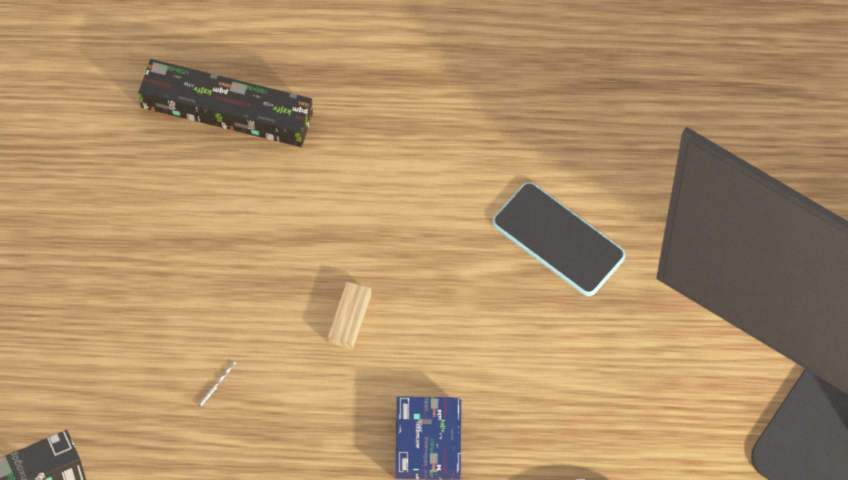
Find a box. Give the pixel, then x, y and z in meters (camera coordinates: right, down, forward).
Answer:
(428,438), at (0.005, 0.214, 3.230)

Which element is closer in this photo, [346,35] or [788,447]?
[788,447]

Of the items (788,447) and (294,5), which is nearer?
(788,447)

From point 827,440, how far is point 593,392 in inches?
10.18

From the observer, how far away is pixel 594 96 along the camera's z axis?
135.32 inches

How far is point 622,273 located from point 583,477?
246 mm

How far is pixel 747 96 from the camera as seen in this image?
3437 millimetres

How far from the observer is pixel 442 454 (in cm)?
322.2

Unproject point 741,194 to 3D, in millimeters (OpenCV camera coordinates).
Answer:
(308, -44, 2916)

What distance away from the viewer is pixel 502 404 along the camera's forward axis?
327.9 centimetres

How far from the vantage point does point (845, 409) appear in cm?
326.6

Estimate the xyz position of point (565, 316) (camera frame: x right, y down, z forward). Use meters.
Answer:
(0.157, 0.085, 3.323)

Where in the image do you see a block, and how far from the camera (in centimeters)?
(349, 315), 330.3 centimeters

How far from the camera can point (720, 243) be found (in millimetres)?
3034

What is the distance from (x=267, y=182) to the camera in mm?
3391

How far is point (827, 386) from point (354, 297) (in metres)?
0.53

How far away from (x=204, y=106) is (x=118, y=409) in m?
0.36

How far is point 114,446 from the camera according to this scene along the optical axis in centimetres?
325.7
